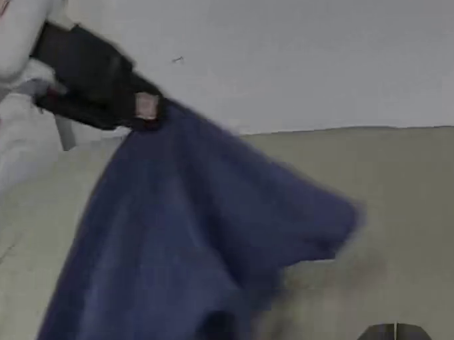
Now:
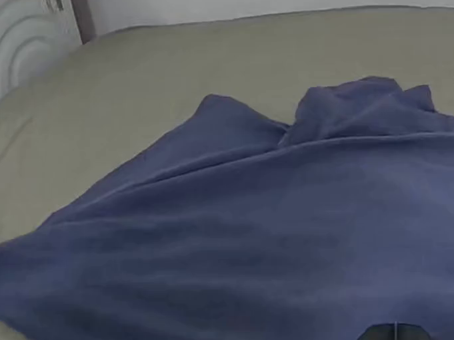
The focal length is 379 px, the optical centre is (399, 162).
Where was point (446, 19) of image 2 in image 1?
[408, 147]
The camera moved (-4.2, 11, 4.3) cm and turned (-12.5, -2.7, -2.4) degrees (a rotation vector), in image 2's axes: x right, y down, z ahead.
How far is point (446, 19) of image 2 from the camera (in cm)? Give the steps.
Same point in image 1: (408, 147)
Lens distortion: too large to triangulate
Depth ≈ 90.0 cm
